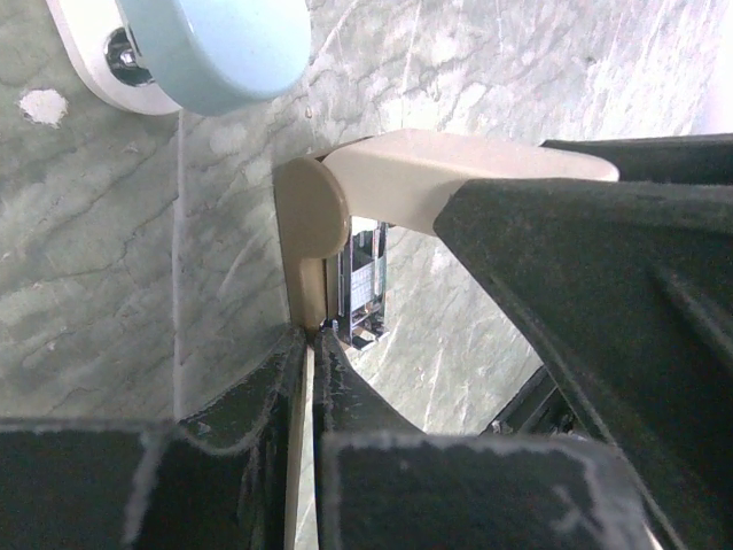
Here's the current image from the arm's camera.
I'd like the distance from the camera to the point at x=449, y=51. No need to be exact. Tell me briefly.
Estimated at 17 cm.
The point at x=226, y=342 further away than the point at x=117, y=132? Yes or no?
Yes.
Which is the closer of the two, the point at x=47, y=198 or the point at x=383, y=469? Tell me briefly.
The closer one is the point at x=383, y=469.
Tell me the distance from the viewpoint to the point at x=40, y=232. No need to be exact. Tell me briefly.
Its depth is about 9 cm.
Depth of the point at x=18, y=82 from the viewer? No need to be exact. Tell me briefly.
Around 8 cm.
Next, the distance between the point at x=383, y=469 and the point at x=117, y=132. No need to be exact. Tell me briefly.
It's about 9 cm.
